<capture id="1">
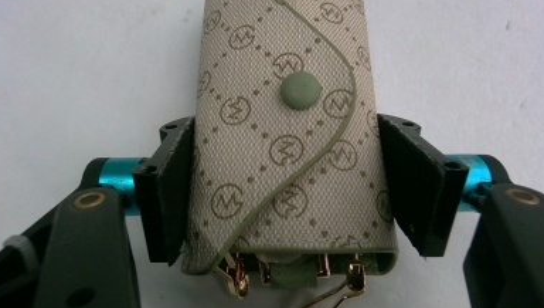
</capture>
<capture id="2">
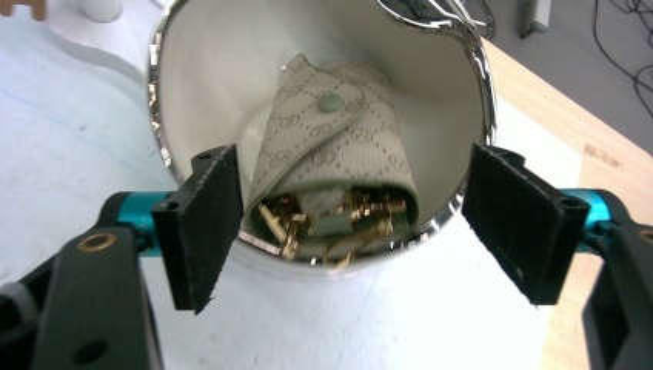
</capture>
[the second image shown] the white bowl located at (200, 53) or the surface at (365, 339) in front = white bowl located at (200, 53)
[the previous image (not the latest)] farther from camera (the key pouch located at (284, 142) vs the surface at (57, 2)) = surface at (57, 2)
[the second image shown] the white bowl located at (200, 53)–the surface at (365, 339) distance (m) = 0.169
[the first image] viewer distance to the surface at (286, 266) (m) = 0.078
